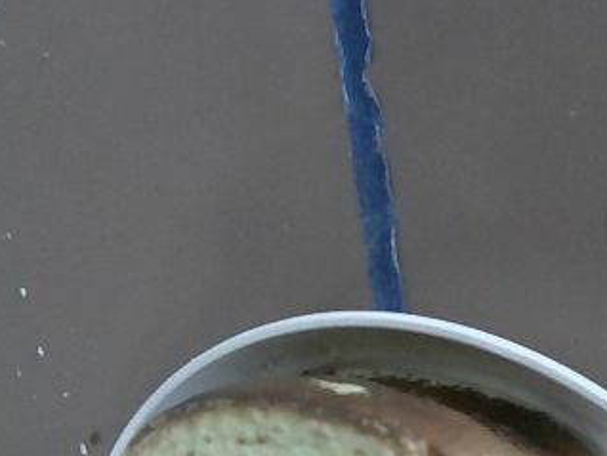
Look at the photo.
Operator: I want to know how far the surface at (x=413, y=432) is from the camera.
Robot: 16.3 centimetres
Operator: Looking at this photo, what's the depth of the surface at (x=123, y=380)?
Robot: 27.3 centimetres
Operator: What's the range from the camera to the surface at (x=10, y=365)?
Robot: 30.0 centimetres
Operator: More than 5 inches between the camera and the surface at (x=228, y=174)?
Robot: yep
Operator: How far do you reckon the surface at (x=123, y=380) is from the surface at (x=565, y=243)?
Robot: 14.5 centimetres
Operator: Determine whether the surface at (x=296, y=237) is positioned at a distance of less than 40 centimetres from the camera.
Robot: yep
